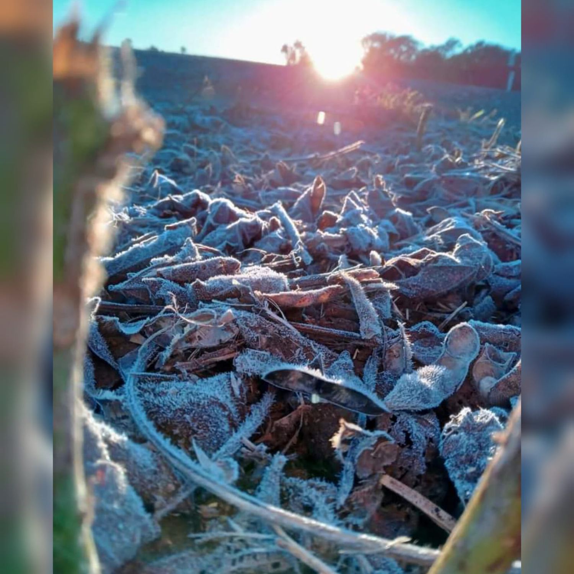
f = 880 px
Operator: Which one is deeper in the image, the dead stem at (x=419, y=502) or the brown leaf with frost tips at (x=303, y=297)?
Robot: the brown leaf with frost tips
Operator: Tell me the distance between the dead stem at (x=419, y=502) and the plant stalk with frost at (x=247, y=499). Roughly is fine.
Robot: approx. 82 mm
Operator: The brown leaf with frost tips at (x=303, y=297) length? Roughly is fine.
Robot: approx. 43 mm
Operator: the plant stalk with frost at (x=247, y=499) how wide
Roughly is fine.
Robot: approx. 5 mm
